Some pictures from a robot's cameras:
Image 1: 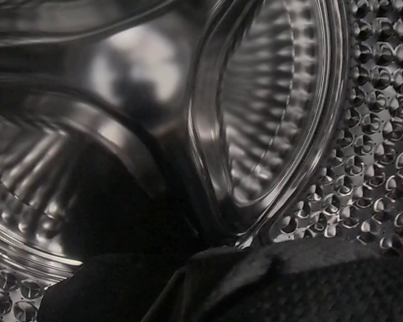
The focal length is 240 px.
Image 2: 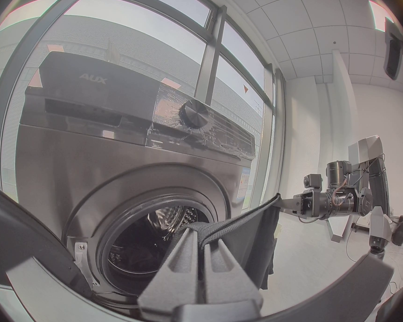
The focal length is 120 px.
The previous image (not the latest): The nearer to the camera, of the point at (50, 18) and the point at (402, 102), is the point at (50, 18).
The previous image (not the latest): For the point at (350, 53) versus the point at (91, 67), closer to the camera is the point at (91, 67).
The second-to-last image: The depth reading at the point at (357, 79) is 9.9 in.
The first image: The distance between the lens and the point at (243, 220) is 11.6 in.
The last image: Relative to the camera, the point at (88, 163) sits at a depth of 5.2 in.
